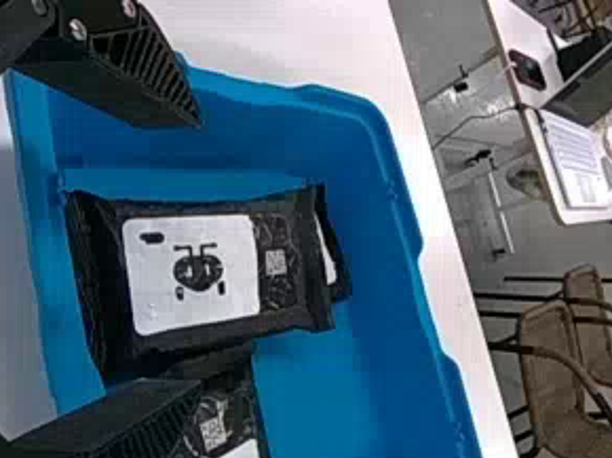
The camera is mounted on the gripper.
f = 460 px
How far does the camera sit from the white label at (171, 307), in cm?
Roughly 22.4 centimetres

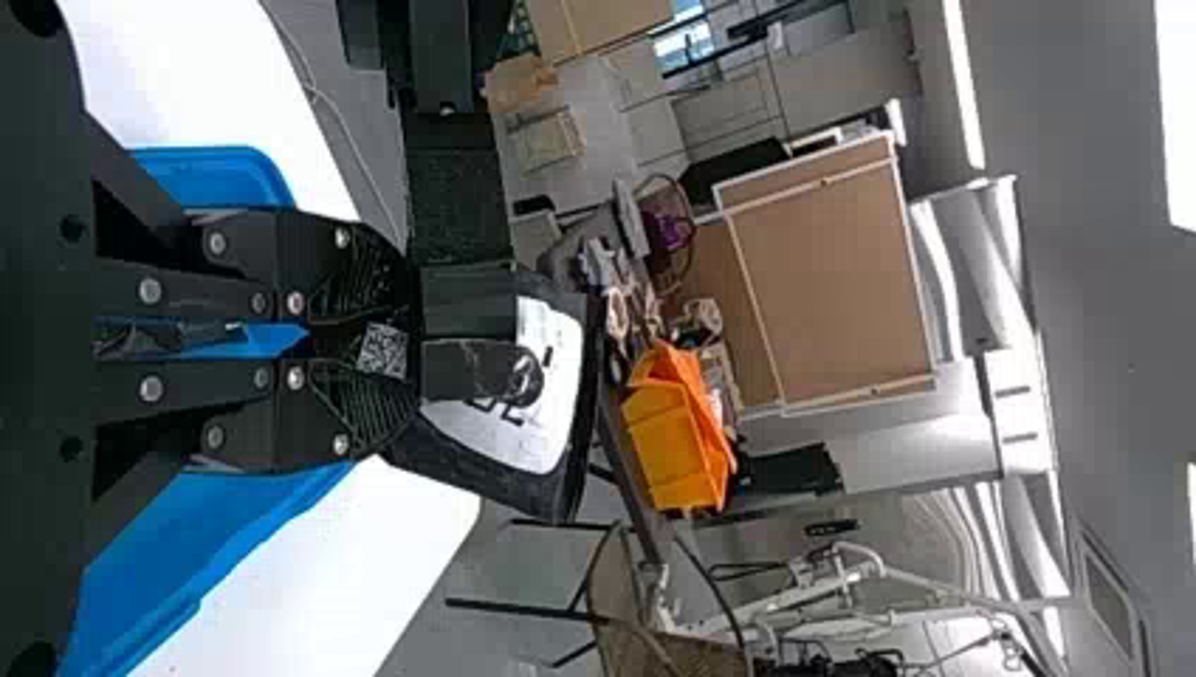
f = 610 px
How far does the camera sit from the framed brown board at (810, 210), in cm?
Roughly 311.3 centimetres

